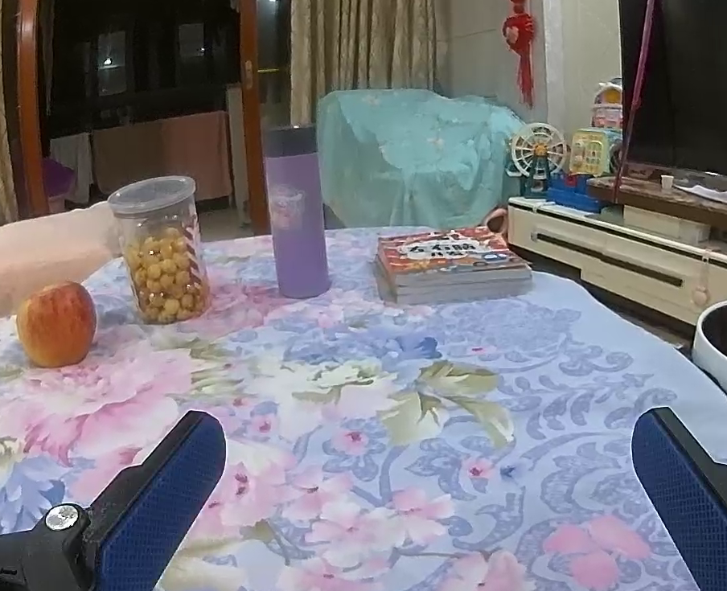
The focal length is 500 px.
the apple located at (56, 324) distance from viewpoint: 0.41 m
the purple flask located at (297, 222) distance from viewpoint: 0.54 m
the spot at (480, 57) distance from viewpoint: 2.50 m
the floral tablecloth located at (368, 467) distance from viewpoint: 0.28 m
